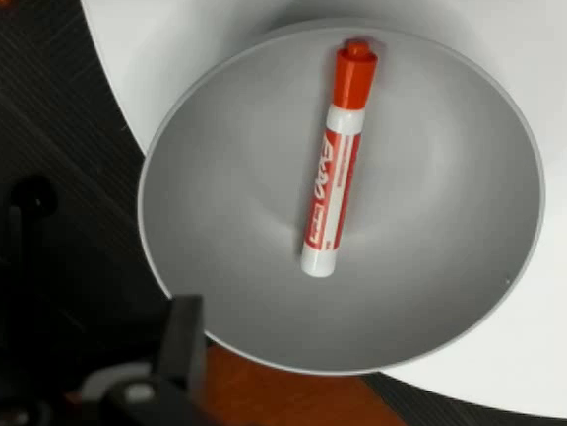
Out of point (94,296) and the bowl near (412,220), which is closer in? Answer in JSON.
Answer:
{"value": "bowl near (412,220)"}
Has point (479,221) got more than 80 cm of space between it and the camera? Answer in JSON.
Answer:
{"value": false}
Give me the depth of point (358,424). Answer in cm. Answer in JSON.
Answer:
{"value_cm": 144.7}
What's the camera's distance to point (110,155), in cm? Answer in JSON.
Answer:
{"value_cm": 118.2}
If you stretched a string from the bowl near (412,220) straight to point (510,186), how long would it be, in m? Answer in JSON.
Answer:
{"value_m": 0.062}
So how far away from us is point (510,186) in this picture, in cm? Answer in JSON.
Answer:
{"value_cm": 32.6}
